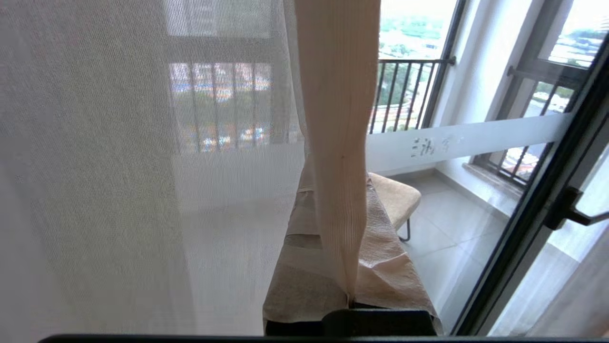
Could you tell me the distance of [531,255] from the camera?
2.845 ft

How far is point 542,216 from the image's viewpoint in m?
0.808

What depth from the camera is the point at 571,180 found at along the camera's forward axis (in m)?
0.755

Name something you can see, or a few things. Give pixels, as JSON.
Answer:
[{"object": "curtains", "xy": [340, 142]}]

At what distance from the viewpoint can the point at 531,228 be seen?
83.0cm

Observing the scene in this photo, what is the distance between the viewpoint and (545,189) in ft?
2.556

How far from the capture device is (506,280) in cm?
90.3

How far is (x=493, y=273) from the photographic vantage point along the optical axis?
92.5 centimetres
